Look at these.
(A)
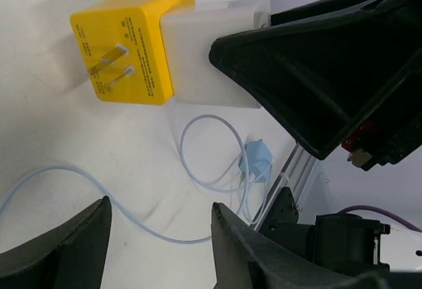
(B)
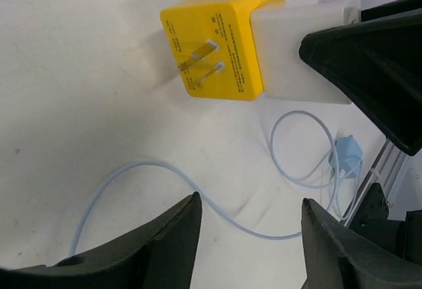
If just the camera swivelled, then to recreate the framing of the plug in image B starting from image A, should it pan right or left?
left
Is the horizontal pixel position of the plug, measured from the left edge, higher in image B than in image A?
yes
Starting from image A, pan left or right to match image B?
left
